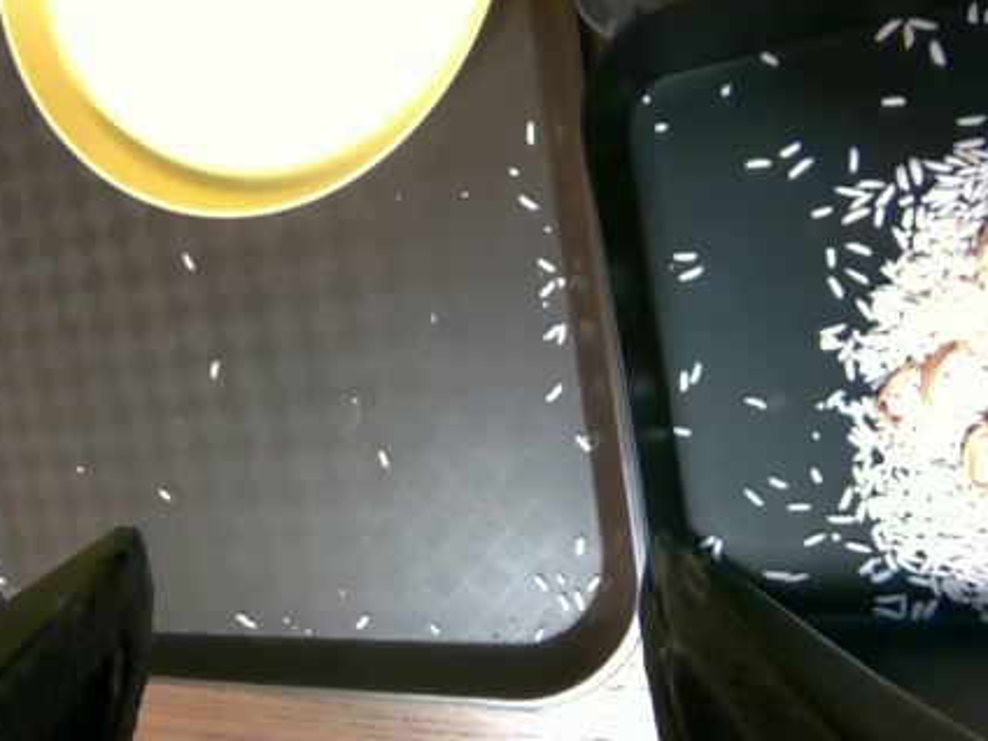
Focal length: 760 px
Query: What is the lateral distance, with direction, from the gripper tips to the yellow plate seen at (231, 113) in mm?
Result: 55 left
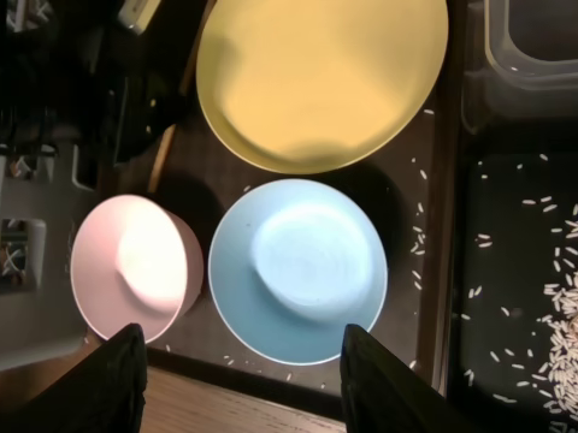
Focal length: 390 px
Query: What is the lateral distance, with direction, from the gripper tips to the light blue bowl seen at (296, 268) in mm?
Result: 43 right
